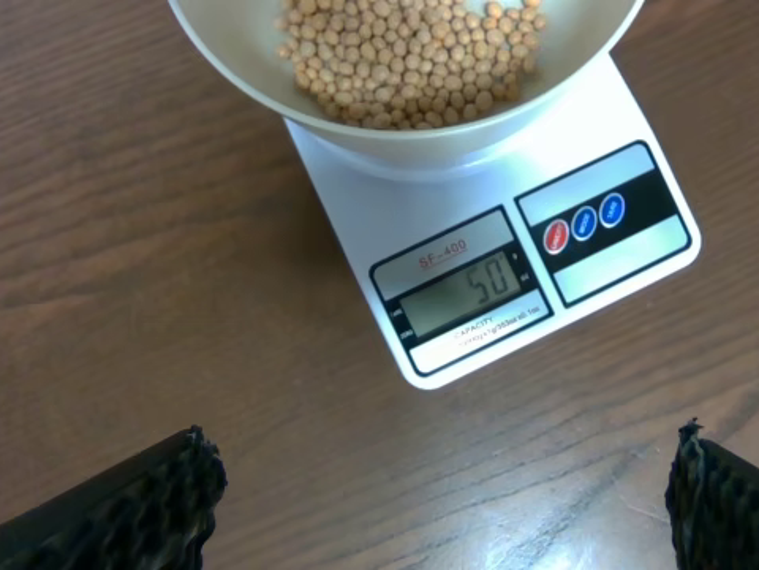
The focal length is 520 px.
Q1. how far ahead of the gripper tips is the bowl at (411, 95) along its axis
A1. The bowl at (411, 95): 15.8 cm.

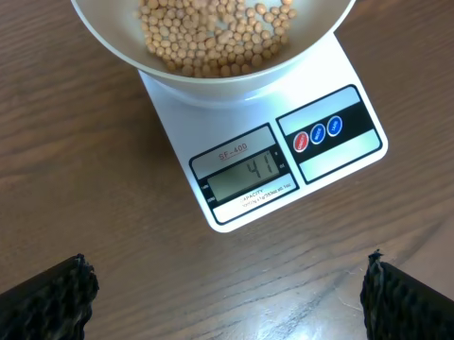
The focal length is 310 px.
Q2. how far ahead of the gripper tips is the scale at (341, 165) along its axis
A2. The scale at (341, 165): 14.1 cm.

